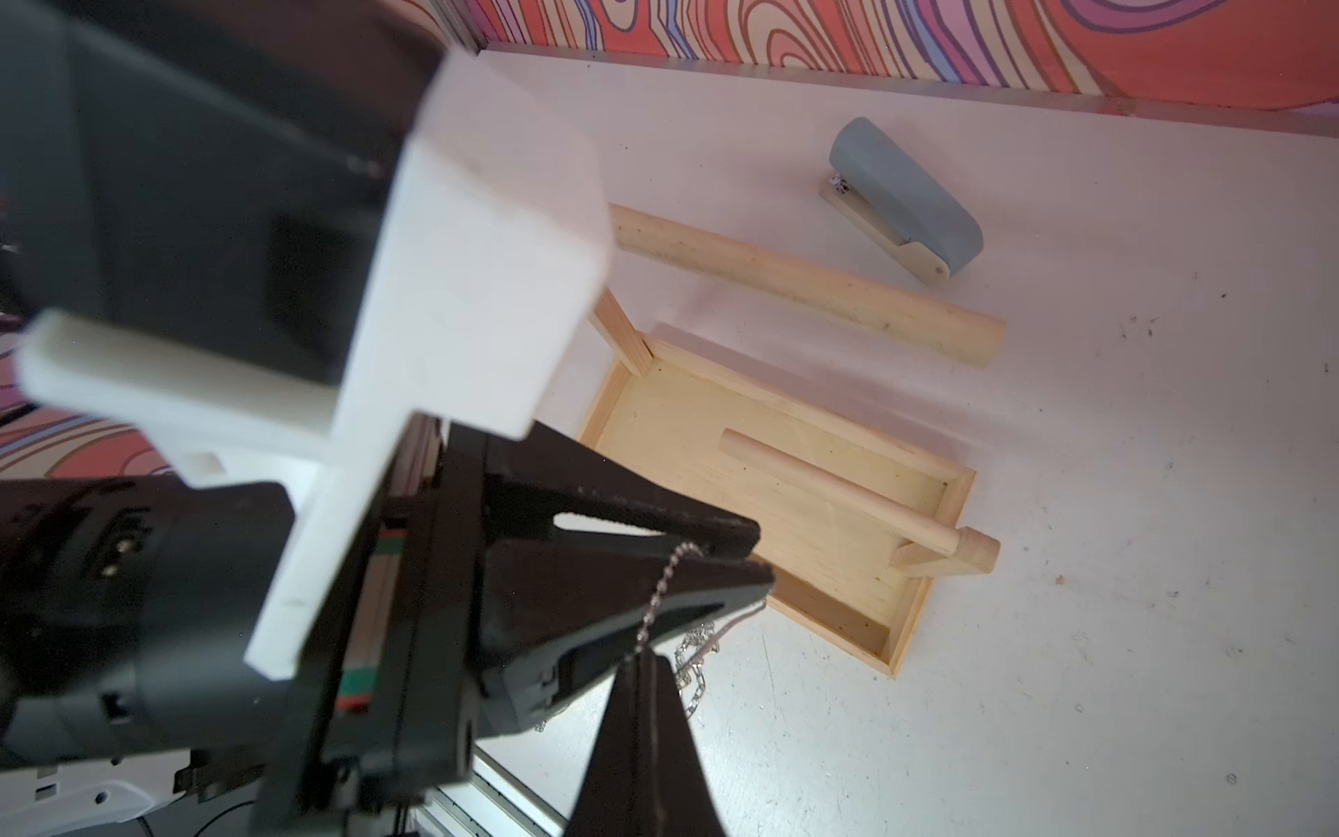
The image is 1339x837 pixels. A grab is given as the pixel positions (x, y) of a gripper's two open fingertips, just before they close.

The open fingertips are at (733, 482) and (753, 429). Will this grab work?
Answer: No

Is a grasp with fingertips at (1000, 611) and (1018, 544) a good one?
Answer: No

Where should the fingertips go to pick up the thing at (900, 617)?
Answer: [[834, 531], [856, 474]]

